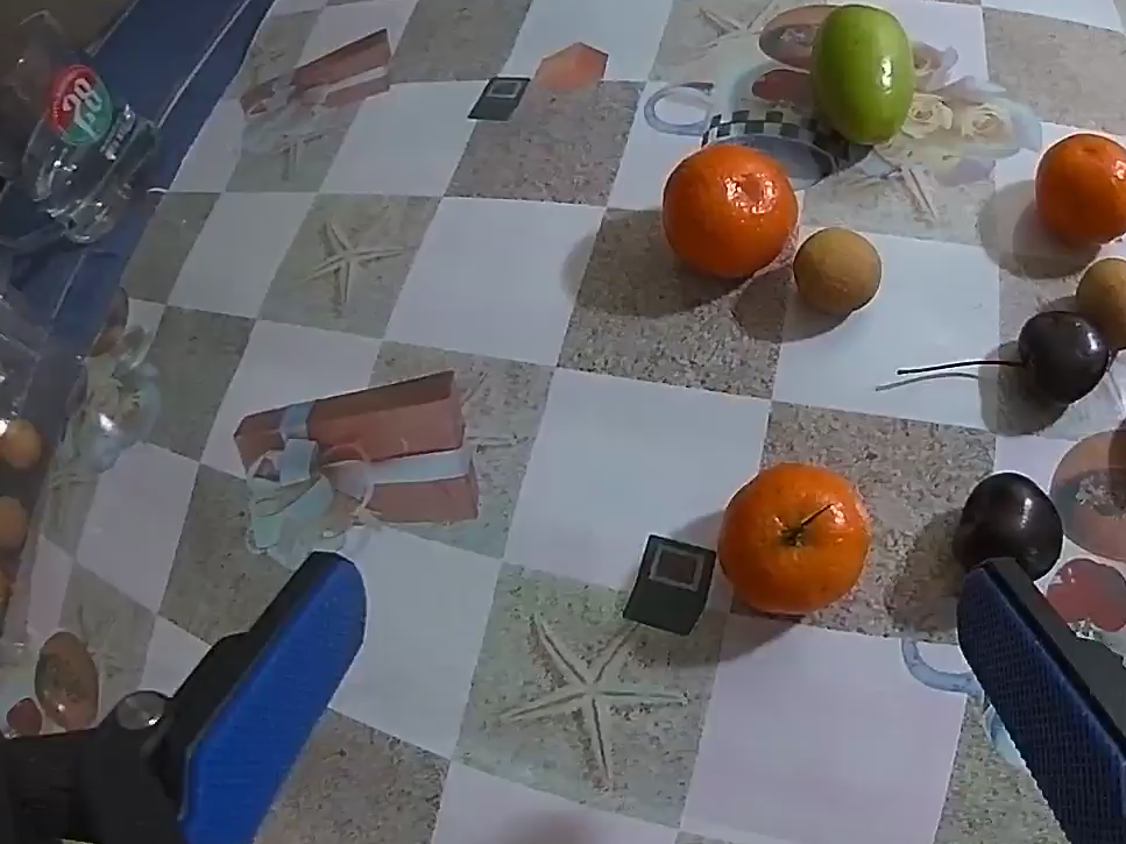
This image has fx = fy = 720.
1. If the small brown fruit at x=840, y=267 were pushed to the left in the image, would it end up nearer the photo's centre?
yes
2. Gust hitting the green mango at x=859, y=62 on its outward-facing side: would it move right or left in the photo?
left
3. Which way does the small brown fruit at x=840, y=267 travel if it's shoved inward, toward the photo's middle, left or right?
left
